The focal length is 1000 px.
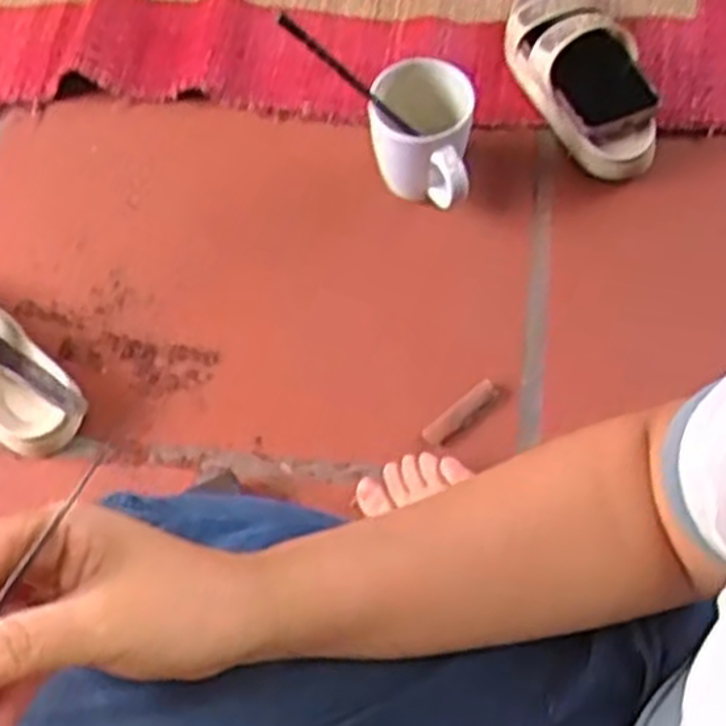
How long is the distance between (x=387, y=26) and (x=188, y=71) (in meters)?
0.202

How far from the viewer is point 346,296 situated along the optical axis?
2.968ft

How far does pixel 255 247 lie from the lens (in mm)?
892

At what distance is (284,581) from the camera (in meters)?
0.384

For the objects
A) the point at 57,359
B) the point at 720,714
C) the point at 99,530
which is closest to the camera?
the point at 720,714

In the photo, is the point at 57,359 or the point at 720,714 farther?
the point at 57,359

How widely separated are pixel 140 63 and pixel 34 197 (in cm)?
16.9

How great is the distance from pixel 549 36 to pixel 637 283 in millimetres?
228

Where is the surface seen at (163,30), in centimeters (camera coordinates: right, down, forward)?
(-19.7, -32.9, 98.9)

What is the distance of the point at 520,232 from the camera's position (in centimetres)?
90.0

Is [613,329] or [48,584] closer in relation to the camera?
[48,584]

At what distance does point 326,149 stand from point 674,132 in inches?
12.44

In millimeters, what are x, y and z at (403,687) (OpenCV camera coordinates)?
(17, 136, 422)

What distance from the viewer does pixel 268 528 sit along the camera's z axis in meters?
0.465

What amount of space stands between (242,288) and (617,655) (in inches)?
21.04

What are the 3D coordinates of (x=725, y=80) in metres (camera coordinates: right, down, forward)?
(0.335, -0.261, 0.912)

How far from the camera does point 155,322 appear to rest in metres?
0.857

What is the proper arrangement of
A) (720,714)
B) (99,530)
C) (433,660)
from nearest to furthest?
(720,714)
(99,530)
(433,660)

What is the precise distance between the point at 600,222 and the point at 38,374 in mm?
476

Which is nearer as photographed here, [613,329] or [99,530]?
[99,530]

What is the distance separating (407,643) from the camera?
0.409 metres

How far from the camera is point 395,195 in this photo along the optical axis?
0.887m

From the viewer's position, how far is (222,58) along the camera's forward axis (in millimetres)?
966
